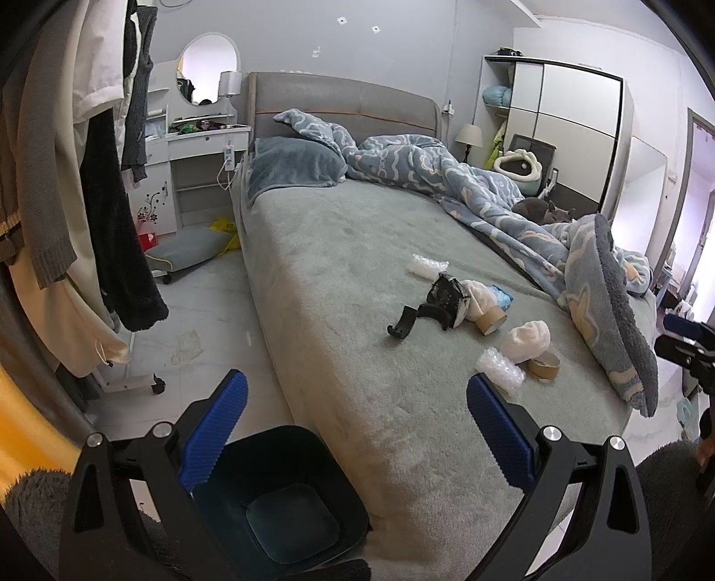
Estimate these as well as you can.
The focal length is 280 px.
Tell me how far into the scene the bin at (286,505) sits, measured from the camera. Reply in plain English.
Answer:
In this image, the depth of the bin at (286,505) is roughly 0.460 m.
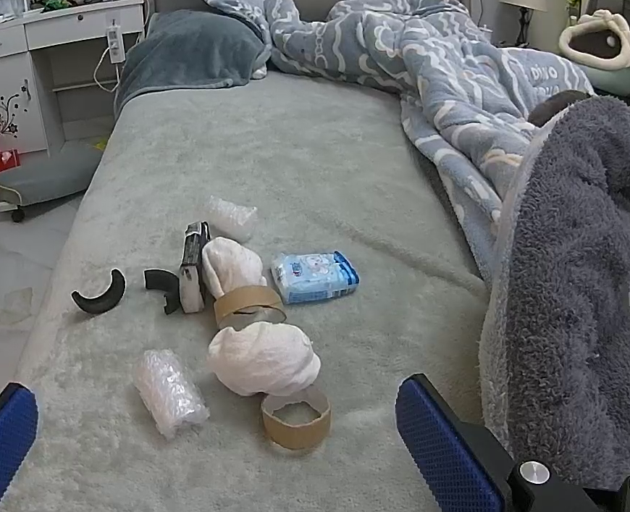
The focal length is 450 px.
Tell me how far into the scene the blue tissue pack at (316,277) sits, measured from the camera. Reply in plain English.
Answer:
In this image, the depth of the blue tissue pack at (316,277) is roughly 0.404 m.
